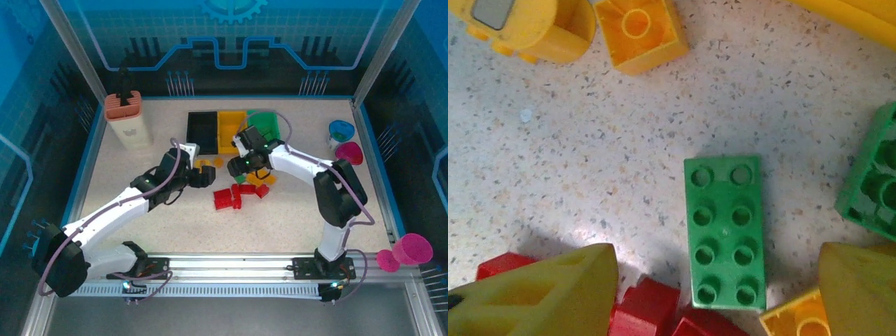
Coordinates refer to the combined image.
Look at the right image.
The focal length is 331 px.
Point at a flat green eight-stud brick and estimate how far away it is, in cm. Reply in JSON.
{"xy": [724, 231], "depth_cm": 13.6}
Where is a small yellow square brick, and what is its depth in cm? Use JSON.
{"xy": [640, 23], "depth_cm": 14.6}
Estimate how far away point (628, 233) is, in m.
0.165
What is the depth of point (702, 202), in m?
0.138
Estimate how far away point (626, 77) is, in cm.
16.6
